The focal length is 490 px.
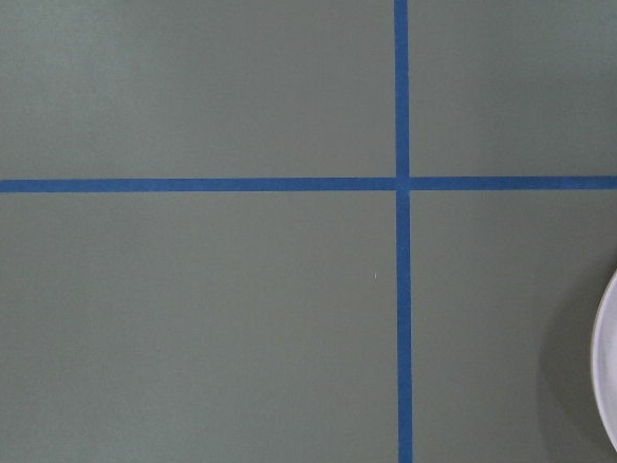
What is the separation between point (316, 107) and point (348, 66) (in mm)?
39

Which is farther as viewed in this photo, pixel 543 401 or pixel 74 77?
pixel 74 77

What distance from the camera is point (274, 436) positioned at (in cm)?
35.4

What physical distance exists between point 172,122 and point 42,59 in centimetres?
11.7

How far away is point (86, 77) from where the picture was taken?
382mm

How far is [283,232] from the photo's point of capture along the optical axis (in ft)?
1.197

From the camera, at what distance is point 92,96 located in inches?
14.99

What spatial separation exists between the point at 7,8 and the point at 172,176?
192 mm

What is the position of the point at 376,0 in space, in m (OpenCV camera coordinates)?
(0.052, -0.175, 0.374)

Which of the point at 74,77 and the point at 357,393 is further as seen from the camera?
the point at 74,77

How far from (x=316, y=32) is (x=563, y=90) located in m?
0.188

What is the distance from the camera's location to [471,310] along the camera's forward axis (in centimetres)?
35.3

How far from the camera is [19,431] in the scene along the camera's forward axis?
0.365 meters

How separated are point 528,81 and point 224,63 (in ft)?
0.747

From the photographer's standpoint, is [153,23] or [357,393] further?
[153,23]

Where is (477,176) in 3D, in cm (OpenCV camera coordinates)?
(12.3, -4.1, 36.0)

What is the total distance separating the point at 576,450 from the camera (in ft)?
1.124

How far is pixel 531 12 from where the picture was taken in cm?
36.6

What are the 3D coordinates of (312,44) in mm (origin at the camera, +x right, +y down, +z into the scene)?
(3, -141, 374)

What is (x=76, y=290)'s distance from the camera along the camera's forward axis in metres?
0.370

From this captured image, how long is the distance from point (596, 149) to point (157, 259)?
1.090 feet
